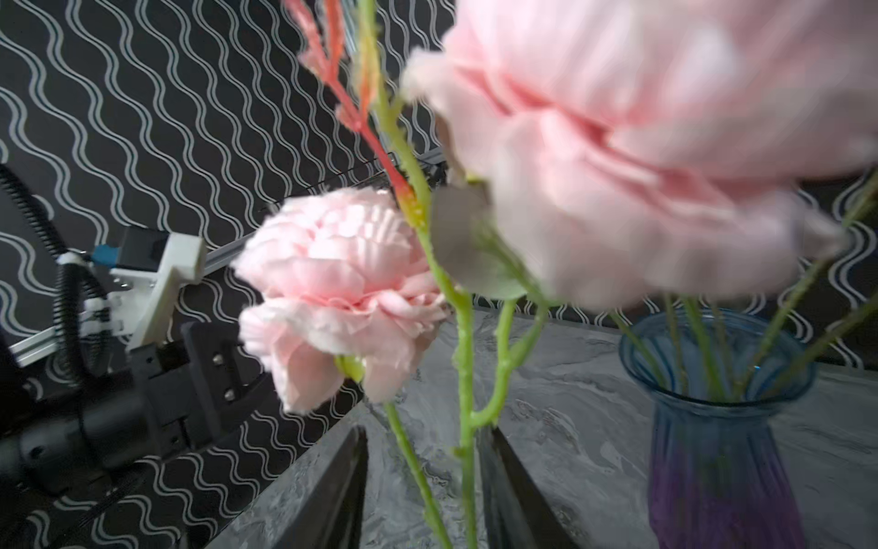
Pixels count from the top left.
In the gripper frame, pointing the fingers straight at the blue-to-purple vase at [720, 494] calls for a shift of 22.7 centimeters right and 16.4 centimeters down.
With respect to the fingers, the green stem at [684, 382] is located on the right.
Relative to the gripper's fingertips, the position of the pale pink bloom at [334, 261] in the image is higher.
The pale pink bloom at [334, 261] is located 6.5 centimeters from the end effector's fingertips.
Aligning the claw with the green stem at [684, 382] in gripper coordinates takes 18.7 centimeters right and 8.0 centimeters down.
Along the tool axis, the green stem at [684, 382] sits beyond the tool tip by 10.5 centimeters.
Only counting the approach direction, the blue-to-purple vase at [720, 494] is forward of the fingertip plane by 8.0 centimeters.
